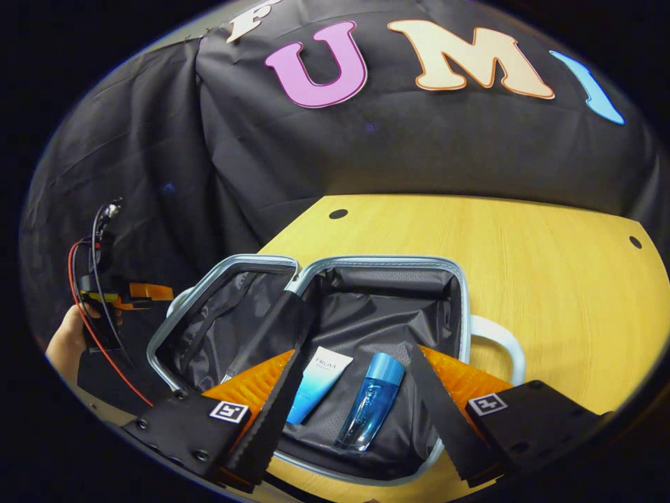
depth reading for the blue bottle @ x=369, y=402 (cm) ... 18.4
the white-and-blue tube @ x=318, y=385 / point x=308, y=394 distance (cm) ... 1.9
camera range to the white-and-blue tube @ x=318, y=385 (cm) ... 22.9
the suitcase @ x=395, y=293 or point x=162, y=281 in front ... suitcase @ x=395, y=293
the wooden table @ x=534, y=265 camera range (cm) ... 28.8
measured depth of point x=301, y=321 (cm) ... 28.9
